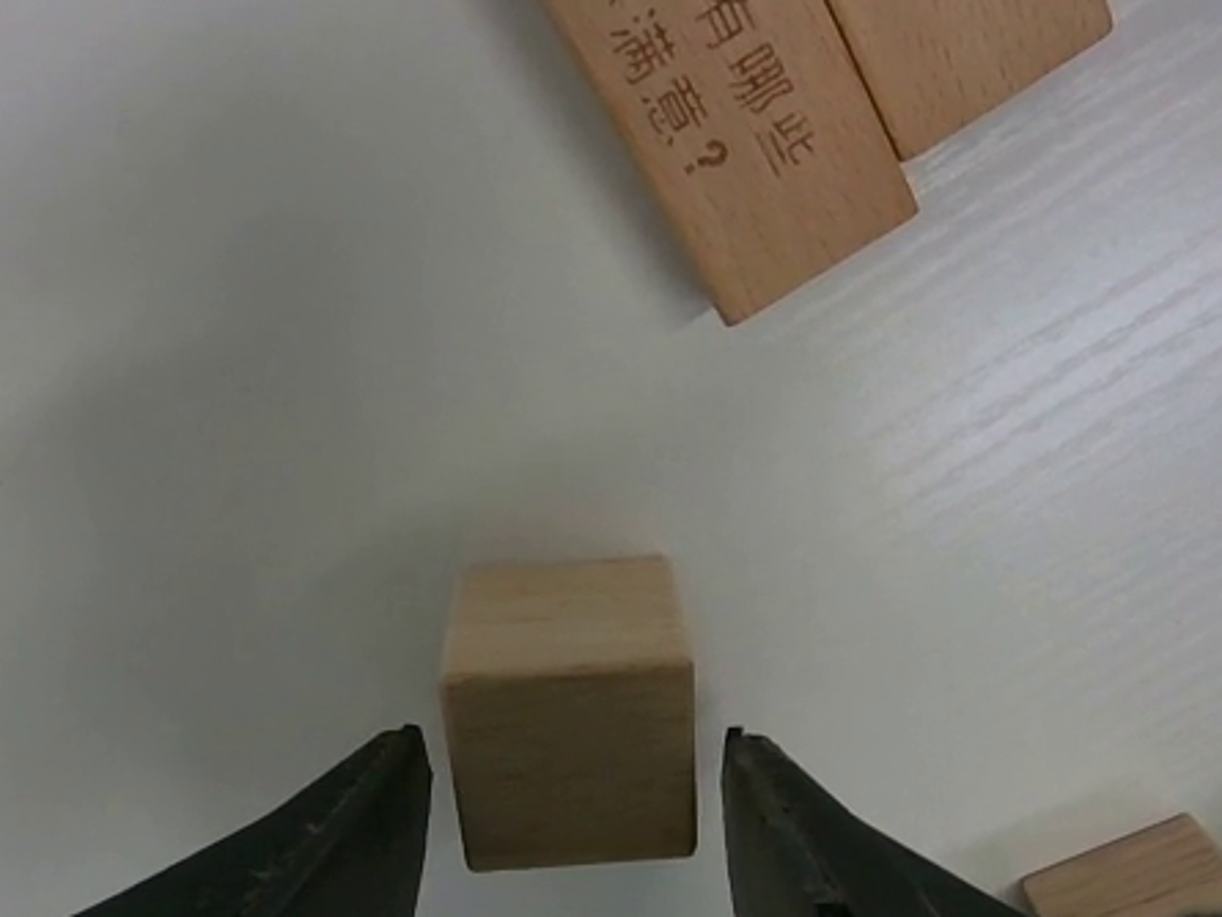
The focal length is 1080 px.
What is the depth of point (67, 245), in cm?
12.7
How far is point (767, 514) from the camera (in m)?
0.147
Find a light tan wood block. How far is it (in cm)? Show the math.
Position in the image: (720, 67)
Edges: (627, 143), (836, 26)
Span in pixels = sqrt((836 - 627)^2 + (143 - 26)^2) = 240 px
Physical span ≈ 2.4 cm
Distance = focal length * physical span / span in pixels = 1080 * 2.4 / 240 = 10.8 cm
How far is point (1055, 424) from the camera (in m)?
0.143
